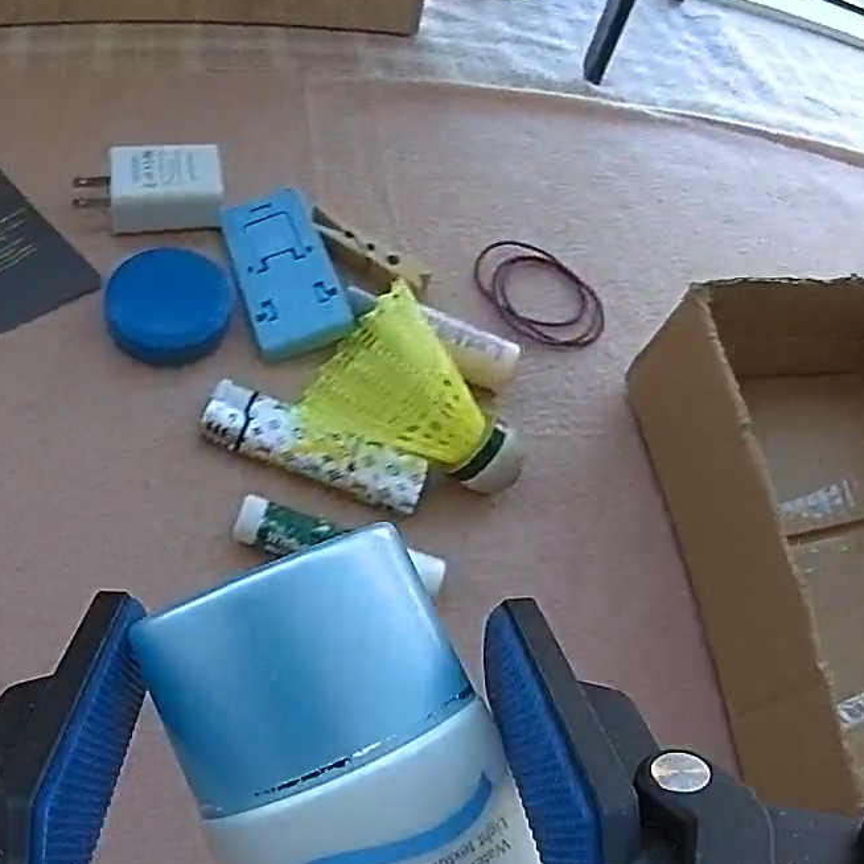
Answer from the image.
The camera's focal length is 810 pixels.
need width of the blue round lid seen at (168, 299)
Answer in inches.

Looks like 2 inches.

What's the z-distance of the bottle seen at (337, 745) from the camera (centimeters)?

It's 9 centimeters away.

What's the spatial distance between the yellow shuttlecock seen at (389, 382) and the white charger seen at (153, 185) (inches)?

5 inches or so.

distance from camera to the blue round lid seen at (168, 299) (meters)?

About 0.31 meters from the camera.

